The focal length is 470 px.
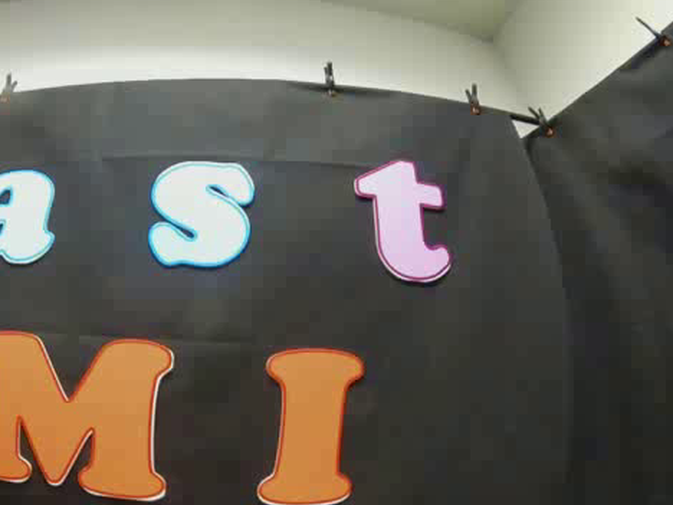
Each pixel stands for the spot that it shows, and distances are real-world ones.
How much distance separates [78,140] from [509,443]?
3.599ft

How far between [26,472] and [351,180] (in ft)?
2.863

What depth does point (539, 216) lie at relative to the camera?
3.420ft

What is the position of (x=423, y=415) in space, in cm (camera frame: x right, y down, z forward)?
(17.2, 31.2, 77.1)

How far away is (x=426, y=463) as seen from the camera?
0.738m

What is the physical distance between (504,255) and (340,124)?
18.59 inches

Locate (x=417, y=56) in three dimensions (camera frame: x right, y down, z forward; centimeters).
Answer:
(44.4, -99.6, 191.7)

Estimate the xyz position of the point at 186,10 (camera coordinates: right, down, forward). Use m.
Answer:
(-0.485, -1.129, 1.563)

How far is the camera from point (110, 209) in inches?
30.31

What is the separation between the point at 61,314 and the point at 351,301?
1.671ft

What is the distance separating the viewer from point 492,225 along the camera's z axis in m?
0.989

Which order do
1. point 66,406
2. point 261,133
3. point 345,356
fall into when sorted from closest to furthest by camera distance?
point 66,406 < point 345,356 < point 261,133

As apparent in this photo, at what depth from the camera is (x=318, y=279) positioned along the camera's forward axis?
82.1 centimetres

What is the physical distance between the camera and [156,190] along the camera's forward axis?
0.813 metres

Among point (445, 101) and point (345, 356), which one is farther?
point (445, 101)

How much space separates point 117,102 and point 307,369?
0.744 metres

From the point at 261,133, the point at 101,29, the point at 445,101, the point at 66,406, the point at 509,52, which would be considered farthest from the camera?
the point at 509,52

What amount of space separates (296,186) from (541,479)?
2.723ft

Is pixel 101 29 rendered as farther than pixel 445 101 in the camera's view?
Yes

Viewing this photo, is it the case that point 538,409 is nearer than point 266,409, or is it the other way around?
point 266,409

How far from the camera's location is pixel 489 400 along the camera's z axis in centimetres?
81.2

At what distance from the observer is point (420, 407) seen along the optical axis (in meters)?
0.775

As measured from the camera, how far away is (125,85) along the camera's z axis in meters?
0.917
